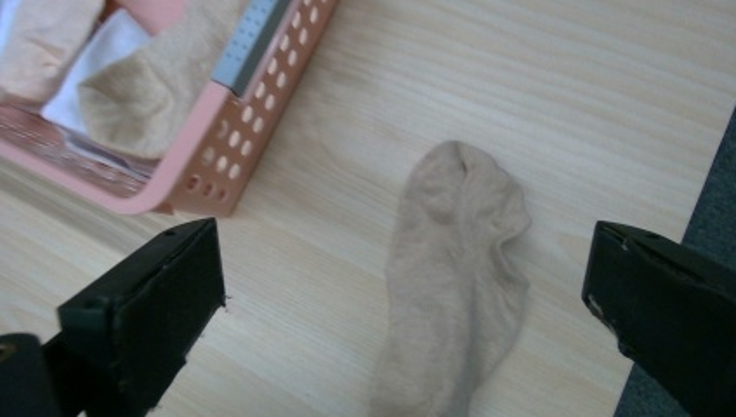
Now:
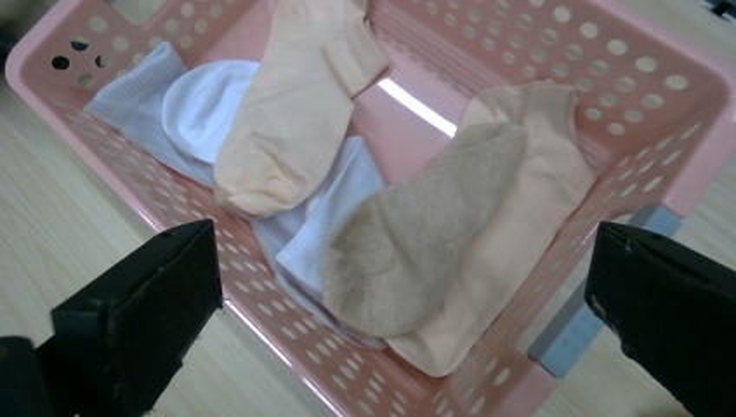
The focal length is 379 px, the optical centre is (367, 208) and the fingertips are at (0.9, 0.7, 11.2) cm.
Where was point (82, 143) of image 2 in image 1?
out of view
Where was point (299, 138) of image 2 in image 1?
[60, 20]
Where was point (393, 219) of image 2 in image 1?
[155, 62]
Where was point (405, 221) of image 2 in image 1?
[164, 59]
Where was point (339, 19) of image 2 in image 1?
out of view
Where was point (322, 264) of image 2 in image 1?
[79, 105]
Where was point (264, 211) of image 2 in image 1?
[43, 93]
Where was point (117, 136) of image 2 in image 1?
out of view
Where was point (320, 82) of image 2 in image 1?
out of view
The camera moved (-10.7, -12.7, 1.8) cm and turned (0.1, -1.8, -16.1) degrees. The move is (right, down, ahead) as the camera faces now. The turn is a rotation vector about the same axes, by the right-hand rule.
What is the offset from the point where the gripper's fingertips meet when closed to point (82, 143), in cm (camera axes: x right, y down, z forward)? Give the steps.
Same point in image 1: out of view, so can't triangulate
Depth ~ 18.3 cm
Right of the camera ~ -13.9 cm
Down from the camera ~ -3.2 cm
Offset = (right, down, depth) - fingertips = (-13.9, -3.2, 18.3) - (0.9, 0.7, 11.2) = (-14.8, -3.9, 7.1) cm
Between the fingers? no
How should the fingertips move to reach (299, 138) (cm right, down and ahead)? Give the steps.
Same point in image 1: (60, 20)
Lens distortion: small
With the camera's turn undone = (60, 20) rotated by (-0.1, 1.8, 16.1) degrees = (141, -49)
Disparity in y = -49 - 138 = -187 px
Pixels from centre = -49 - 208 = -257 px
Depth = (focal length * move down - pixels from centre * move ahead) / disparity = (379 * (-12.7) - (-257) * 1.8) / (-187) = (-4813.3 - (-462.6)) / (-187) = -4350.7 / (-187) = 23.3 cm
Right of the camera = (x - centre x) * depth / focal length = (299 - 367) * 23.3 / 379 = -4.2 cm
Down from the camera = (y - centre y) * depth / focal length = (138 - 208) * 23.3 / 379 = -4.3 cm
Offset = (right, down, depth) - fingertips = (-4.2, -4.3, 23.3) - (0.9, 0.7, 11.2) = (-5.1, -5.0, 12.1) cm
Between the fingers? no
